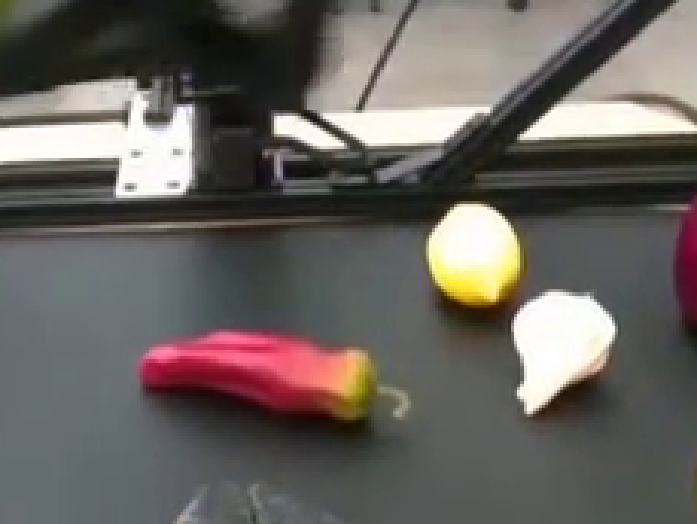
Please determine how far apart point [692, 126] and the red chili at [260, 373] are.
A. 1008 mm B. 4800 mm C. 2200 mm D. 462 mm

D

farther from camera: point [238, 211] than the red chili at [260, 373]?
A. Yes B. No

A

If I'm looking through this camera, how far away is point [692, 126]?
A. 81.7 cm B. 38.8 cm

A

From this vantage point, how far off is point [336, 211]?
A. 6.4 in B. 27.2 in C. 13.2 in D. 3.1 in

B

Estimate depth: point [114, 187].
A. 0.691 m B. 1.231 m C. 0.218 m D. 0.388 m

A

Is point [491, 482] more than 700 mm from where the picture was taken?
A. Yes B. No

B

